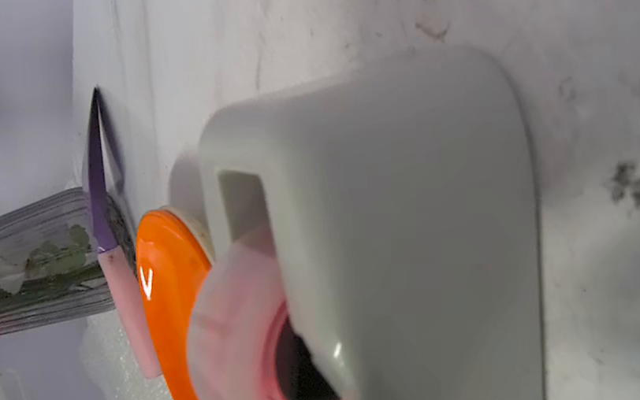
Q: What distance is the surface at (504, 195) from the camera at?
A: 10.0 cm
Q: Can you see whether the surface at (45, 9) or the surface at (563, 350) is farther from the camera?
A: The surface at (45, 9)
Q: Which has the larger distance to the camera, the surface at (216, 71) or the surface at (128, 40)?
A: The surface at (128, 40)
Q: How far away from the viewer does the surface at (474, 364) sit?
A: 10.3 cm
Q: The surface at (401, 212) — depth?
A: 9.2 cm
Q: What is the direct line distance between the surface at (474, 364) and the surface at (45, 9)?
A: 45.8 cm
